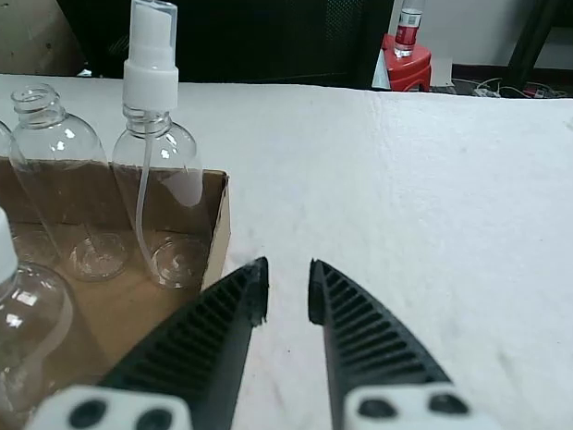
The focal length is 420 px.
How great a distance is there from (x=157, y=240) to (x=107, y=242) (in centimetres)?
4.7

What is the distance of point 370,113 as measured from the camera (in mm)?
515

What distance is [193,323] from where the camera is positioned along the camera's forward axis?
4.16 inches

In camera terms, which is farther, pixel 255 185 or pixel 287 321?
pixel 255 185

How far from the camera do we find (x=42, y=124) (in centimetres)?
22.5

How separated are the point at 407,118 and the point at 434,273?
0.25m

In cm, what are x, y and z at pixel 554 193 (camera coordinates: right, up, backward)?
(26.5, 2.1, -41.1)

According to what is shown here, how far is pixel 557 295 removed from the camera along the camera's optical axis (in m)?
0.32

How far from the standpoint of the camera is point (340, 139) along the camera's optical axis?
468mm

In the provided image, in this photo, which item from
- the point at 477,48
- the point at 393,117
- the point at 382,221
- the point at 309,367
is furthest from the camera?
the point at 477,48

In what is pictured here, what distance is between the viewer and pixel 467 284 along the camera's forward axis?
1.041 feet

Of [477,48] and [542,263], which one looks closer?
[542,263]

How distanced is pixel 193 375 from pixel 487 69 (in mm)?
2370

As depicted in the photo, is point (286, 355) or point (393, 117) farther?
point (393, 117)

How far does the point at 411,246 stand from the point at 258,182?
0.15 m

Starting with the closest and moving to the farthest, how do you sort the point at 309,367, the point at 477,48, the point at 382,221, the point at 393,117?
the point at 309,367, the point at 382,221, the point at 393,117, the point at 477,48

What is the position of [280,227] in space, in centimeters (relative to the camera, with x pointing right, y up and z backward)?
(-0.5, -1.1, -35.7)

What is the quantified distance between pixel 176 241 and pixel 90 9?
1.630ft

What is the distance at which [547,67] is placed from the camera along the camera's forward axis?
2.01 meters

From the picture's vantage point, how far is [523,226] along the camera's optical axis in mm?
372

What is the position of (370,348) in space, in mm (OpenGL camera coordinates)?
(19, -30, -92)

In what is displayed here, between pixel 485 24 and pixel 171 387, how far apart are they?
2289 mm

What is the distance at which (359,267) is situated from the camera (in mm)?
325
